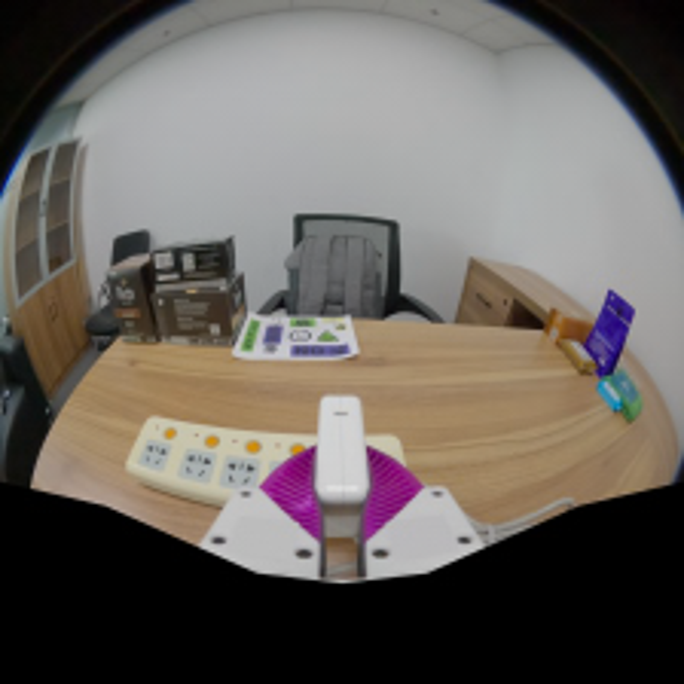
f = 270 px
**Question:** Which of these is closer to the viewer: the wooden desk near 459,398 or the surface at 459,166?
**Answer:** the wooden desk near 459,398

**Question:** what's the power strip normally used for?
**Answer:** it's for plugging in several electrical devices at once.

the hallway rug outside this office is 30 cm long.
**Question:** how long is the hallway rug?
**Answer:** 30 cm

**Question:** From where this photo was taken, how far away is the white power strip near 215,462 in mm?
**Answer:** 197 millimeters

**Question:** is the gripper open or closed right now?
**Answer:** it looks mostly closed, with a white block-shaped thing between its fingers.

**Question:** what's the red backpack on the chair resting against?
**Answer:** the backpack is grey, and it's against the chair's backrest

